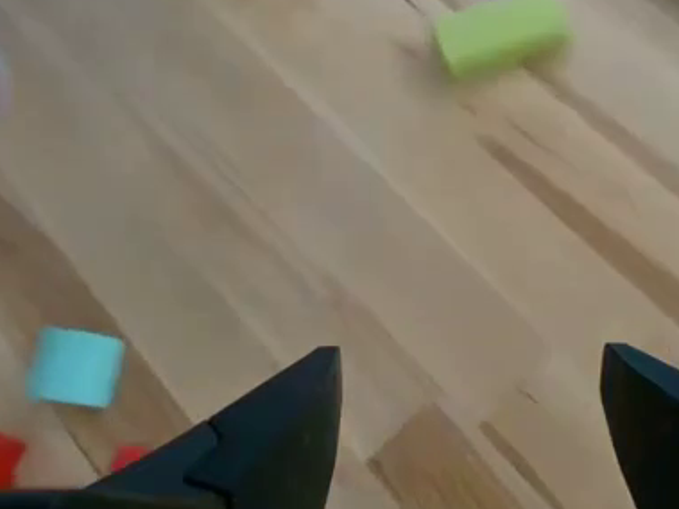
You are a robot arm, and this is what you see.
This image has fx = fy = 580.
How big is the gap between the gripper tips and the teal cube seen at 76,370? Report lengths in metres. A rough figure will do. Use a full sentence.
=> The teal cube seen at 76,370 lies roughly 0.21 metres from the fingertips.
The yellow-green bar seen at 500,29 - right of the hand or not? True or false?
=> True.
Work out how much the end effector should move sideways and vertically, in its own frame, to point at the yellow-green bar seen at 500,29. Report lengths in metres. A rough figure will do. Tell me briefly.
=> The gripper should go 0.03 metres right and 0.07 metres up.
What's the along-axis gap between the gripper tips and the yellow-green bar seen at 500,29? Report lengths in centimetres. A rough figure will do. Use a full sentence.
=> Moving straight along its axis, the tool tip reaches the level of the yellow-green bar seen at 500,29 after 20 centimetres.
